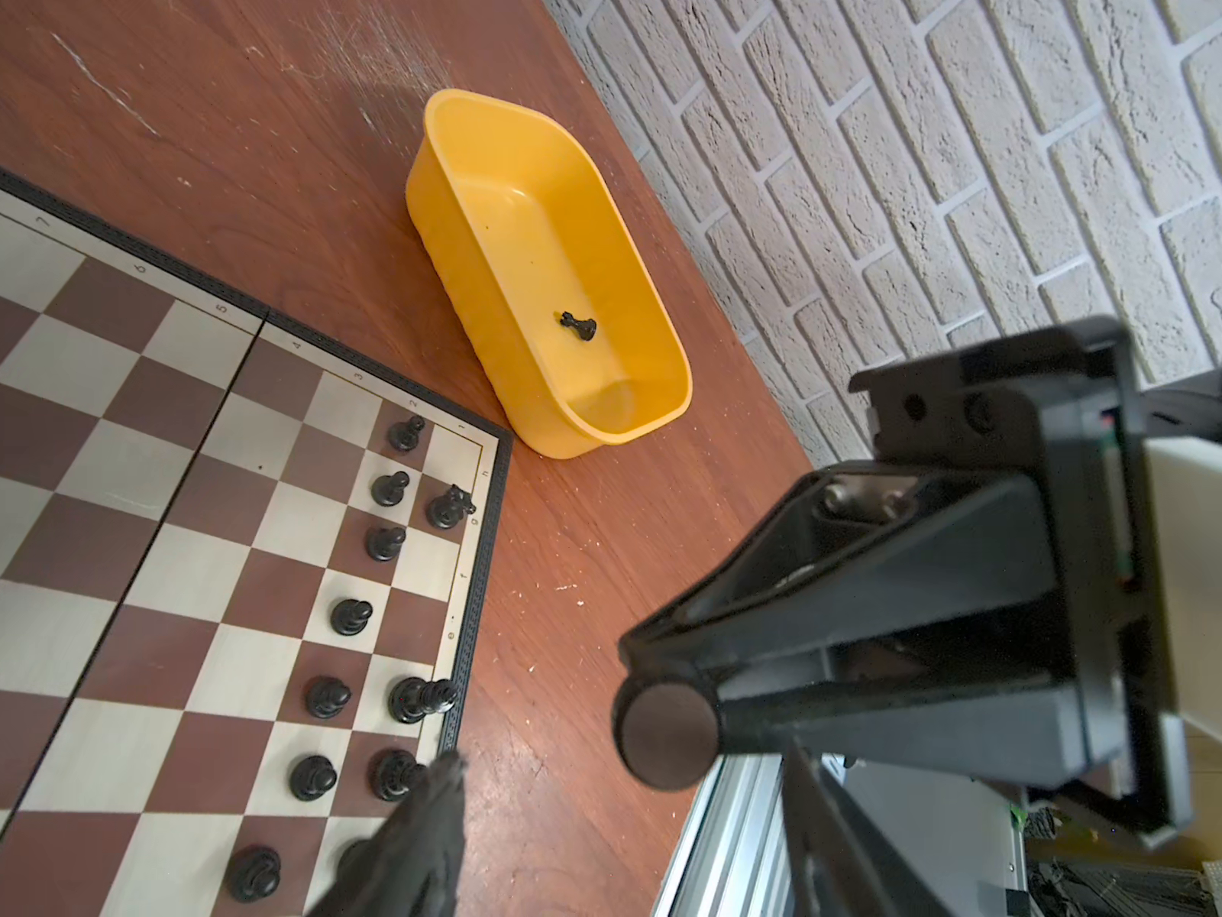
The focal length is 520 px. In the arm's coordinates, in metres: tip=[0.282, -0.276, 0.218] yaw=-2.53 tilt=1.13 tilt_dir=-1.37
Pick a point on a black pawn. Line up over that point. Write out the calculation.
Black pawn: at (311, 781)
Spot straight below the gripper: (623, 776)
Gap right in the picture ≈ -0.012 m
Gap up in the picture ≈ 0.002 m
Picture right, in the arm's axes = (cos(yaw), sin(yaw)) = (cos(-2.53), sin(-2.53)) = (-0.819, -0.574)
Picture up, in the arm's axes = (-sin(yaw), cos(yaw)) = (0.574, -0.819)
Move = gap right × picture right + gap up × picture up = -0.012 × (-0.819, -0.574) + 0.002 × (0.574, -0.819) = (0.011, 0.005) m
New position = tip + move = (0.282, -0.276) + (0.011, 0.005) = (0.293, -0.271) m
Distance to move = √(0.011² + 0.005²) = 0.012 m
Lined up before moving (within 0.02 m)? 0.012 < 0.02, so yes
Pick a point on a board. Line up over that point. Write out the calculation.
Board: at (148, 447)
Spot straight below the gripper: (623, 776)
Gap right in the picture ≈ -0.104 m
Gap up in the picture ≈ 0.117 m
Picture right, in the arm's axes = (cos(yaw), sin(yaw)) = (cos(-2.53), sin(-2.53)) = (-0.819, -0.574)
Picture up, in the arm's axes = (-sin(yaw), cos(yaw)) = (0.574, -0.819)
Move = gap right × picture right + gap up × picture up = -0.104 × (-0.819, -0.574) + 0.117 × (0.574, -0.819) = (0.152, -0.036) m
New position = tip + move = (0.282, -0.276) + (0.152, -0.036) = (0.434, -0.312) m
Distance to move = √(0.152² + (-0.036)²) = 0.156 m
Lined up before moving (within 0.02 m)? 0.156 ≥ 0.02, so no
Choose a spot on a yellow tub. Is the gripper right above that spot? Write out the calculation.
Yellow tub: at (515, 218)
Spot straight below the gripper: (623, 776)
Gap right in the picture ≈ 0.043 m (measured parallel to the ground, though from here the point appears left of the landing spot)
Gap up in the picture ≈ 0.400 m
Picture right, in the arm's axes = (cos(yaw), sin(yaw)) = (cos(-2.53), sin(-2.53)) = (-0.819, -0.574)
Picture up, in the arm's axes = (-sin(yaw), cos(yaw)) = (0.574, -0.819)
Move = gap right × picture right + gap up × picture up = 0.043 × (-0.819, -0.574) + 0.400 × (0.574, -0.819) = (0.194, -0.352) m
New position = tip + move = (0.282, -0.276) + (0.194, -0.352) = (0.476, -0.628) m
Distance to move = √(0.194² + (-0.352)²) = 0.402 m
Lined up (within 0.02 m)? 0.402 ≥ 0.02, so no
